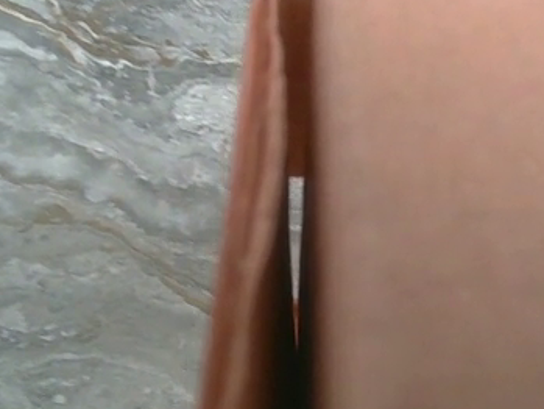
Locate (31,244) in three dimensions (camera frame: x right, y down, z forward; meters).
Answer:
(-0.069, 0.011, 0.178)

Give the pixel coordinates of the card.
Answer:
[522, 286]

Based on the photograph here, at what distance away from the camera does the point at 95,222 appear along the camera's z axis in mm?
188

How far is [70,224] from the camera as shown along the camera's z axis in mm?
185

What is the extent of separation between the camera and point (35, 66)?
0.214 meters

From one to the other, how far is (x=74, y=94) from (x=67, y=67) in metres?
0.012

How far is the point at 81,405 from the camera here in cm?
15.9

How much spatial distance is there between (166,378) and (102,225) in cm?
5.1

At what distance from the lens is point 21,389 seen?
15.6cm

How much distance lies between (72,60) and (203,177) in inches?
2.55

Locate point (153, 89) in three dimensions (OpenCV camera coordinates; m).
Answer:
(-0.043, -0.041, 0.223)

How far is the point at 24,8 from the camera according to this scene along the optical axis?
0.227 m

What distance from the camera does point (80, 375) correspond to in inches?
6.39

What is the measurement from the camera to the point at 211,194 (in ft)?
0.674

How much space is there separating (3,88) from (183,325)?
0.101 metres
